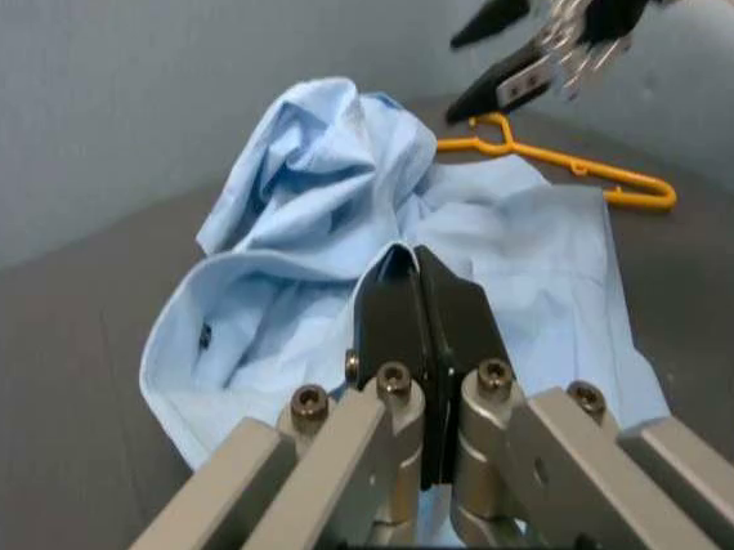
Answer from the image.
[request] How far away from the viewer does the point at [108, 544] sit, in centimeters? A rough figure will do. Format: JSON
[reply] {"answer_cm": 26}
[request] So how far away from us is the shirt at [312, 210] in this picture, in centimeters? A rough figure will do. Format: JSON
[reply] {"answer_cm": 32}
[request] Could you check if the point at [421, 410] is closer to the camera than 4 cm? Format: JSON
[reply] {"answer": false}
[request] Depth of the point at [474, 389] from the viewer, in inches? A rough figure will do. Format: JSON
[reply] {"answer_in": 4}
